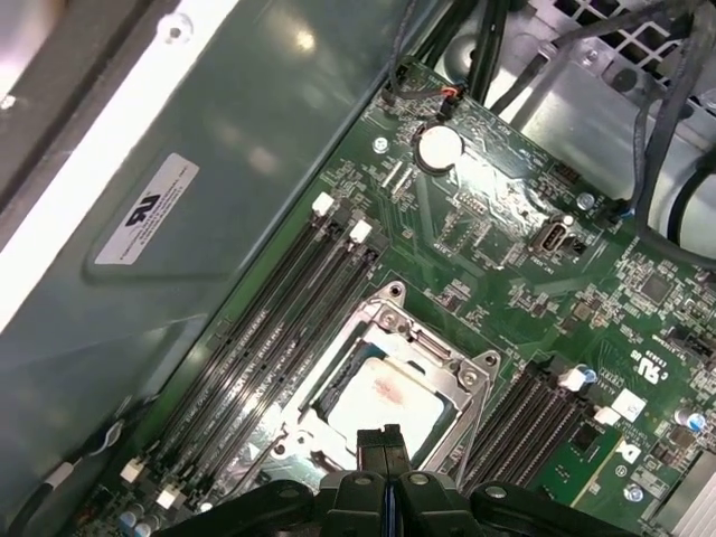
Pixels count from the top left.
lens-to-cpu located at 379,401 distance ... 203 mm
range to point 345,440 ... 204 mm
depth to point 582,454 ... 189 mm
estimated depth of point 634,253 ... 210 mm
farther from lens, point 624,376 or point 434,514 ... point 624,376
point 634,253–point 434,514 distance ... 176 mm
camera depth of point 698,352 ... 201 mm
